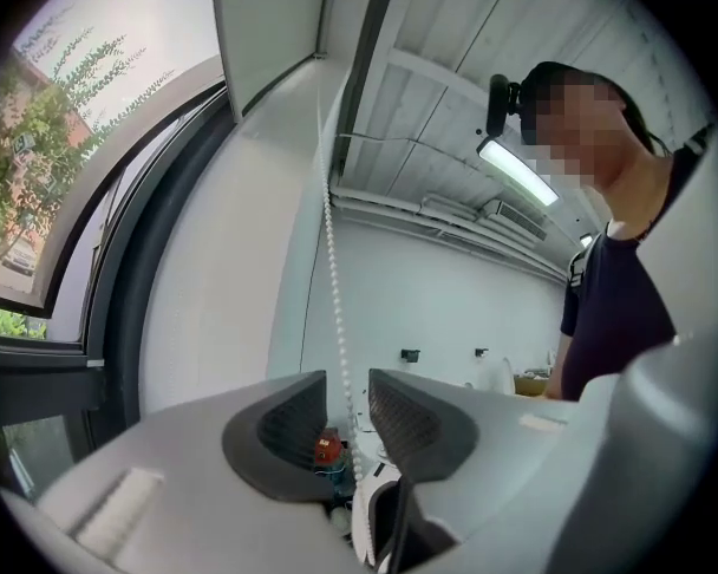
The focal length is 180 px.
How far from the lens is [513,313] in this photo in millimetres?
2475

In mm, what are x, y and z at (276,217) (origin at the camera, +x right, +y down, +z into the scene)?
(-132, -112, 260)

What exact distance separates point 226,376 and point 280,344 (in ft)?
0.328

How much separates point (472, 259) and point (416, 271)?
3.696 feet

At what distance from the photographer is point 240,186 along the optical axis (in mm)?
260

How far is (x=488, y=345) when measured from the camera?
2.178m

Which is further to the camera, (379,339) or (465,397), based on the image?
(379,339)

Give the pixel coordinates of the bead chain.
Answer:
[337, 304]

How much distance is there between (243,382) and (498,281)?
3405 millimetres

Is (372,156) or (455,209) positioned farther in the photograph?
(455,209)

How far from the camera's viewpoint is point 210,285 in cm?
21.4

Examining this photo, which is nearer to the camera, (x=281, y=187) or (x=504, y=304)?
(x=281, y=187)

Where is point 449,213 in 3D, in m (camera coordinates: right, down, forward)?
(1.068, -0.862, 1.902)

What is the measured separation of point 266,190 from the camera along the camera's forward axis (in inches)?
10.56

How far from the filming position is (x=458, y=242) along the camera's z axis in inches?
92.96

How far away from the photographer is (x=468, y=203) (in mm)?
1990

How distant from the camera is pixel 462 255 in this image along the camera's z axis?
2436mm

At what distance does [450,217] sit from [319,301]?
5.677 feet
